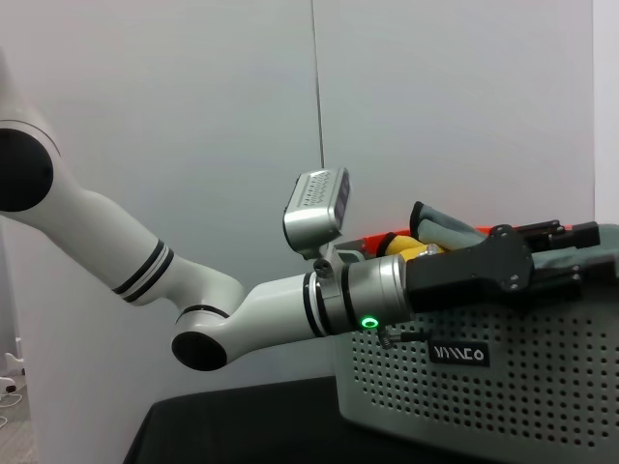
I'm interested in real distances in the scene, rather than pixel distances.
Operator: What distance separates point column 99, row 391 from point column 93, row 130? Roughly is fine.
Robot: Just about 33 cm.
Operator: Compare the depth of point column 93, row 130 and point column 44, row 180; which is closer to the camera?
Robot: It's point column 44, row 180.
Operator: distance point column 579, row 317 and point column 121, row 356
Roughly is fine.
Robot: About 54 cm, straight-line.
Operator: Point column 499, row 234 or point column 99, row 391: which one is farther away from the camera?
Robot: Point column 99, row 391.
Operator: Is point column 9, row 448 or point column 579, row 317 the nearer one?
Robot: Point column 579, row 317, it seems.
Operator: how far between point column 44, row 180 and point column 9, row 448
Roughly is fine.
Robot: My estimate is 176 cm.
